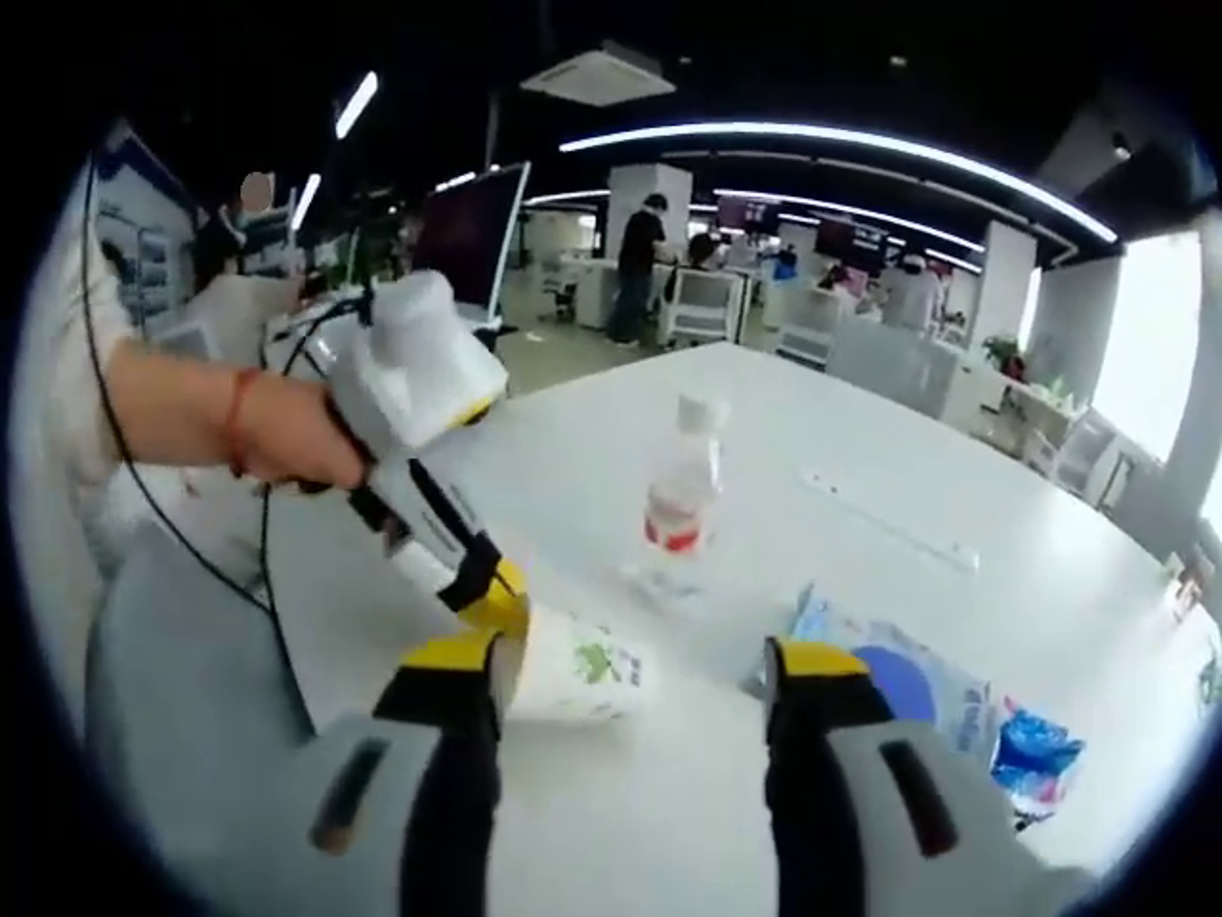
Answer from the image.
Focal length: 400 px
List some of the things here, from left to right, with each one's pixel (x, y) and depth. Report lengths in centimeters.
1. black computer monitor: [464, 235], 52.5 cm
2. white office chair: [550, 266], 466.2 cm
3. clear plastic bottle: [680, 499], 26.6 cm
4. white office chair: [705, 306], 277.4 cm
5. white office chair: [812, 318], 233.1 cm
6. white plastic strip: [959, 556], 37.5 cm

